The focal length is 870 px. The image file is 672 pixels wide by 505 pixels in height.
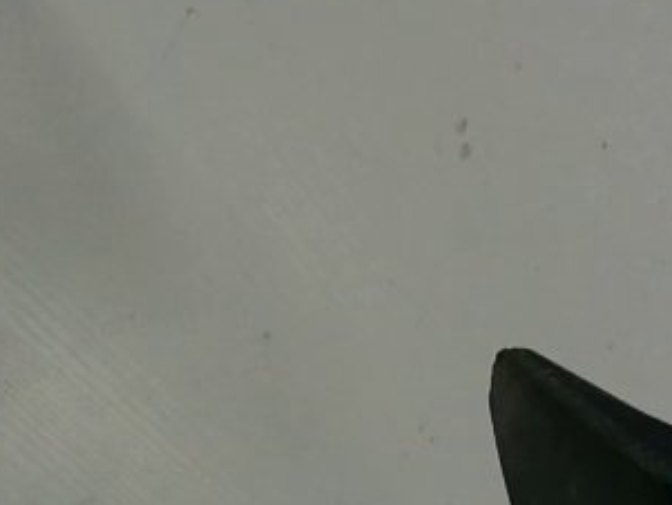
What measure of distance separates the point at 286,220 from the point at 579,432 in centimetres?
23.6

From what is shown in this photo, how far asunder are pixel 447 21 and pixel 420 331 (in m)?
0.140

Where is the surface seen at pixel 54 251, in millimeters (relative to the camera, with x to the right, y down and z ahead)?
(-94, 0, 285)

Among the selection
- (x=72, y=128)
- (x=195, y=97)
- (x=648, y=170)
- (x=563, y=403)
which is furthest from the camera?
(x=648, y=170)

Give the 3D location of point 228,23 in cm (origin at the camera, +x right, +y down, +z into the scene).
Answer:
(-4.1, -8.7, 33.0)

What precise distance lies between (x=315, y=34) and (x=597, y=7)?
0.598 feet

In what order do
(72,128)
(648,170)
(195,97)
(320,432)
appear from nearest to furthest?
(72,128) → (195,97) → (320,432) → (648,170)

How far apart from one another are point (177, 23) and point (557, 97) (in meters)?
0.205

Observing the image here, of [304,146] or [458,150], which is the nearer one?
[304,146]

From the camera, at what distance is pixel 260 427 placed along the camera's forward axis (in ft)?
1.072

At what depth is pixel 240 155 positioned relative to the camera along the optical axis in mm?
329

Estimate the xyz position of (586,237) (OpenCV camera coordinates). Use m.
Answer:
(0.124, -0.007, 0.444)

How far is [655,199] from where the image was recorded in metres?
0.479

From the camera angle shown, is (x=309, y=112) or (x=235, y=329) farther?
(x=309, y=112)

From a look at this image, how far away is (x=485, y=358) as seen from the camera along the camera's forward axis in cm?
39.9

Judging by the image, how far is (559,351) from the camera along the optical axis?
1.403ft

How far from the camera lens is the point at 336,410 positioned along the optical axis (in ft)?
1.142

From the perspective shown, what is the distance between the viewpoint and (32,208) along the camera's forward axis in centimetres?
28.1

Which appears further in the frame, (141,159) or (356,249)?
(356,249)

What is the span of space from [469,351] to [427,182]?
0.078m

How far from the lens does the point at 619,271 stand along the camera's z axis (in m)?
0.458

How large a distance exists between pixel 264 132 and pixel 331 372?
9.8 cm

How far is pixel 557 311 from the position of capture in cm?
42.8
